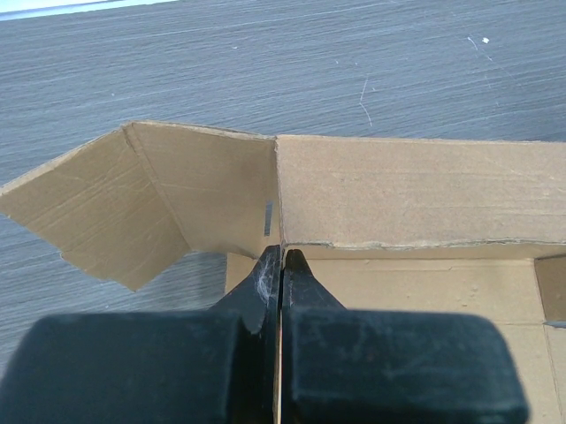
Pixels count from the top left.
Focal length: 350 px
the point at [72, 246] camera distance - 18.1 cm
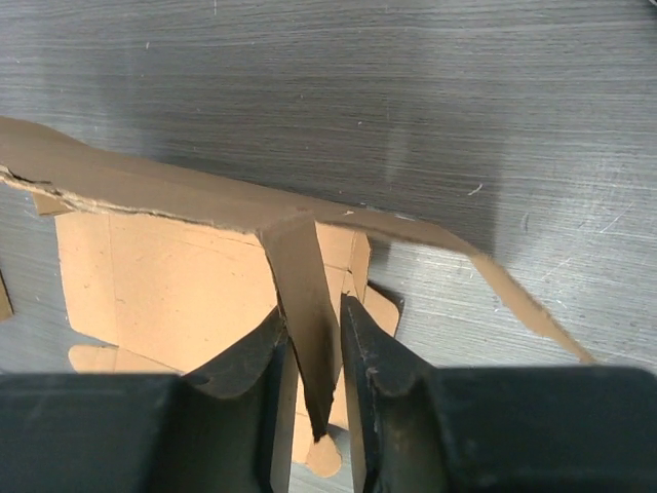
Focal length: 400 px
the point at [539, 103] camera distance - 26.6 cm
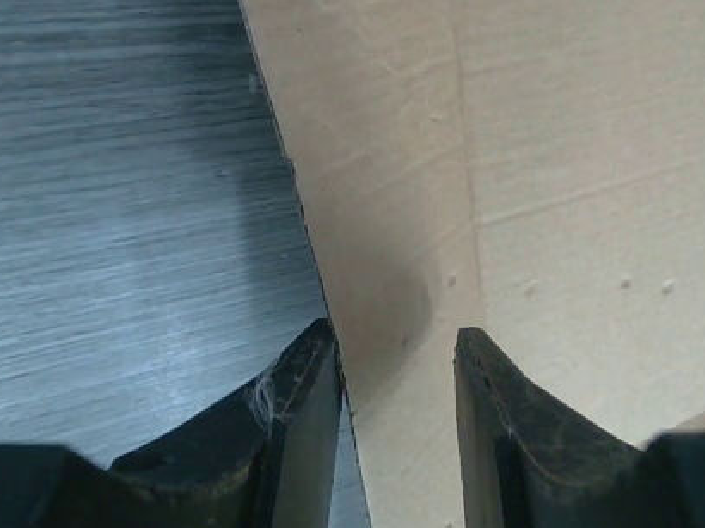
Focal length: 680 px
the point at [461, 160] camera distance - 15.9 cm
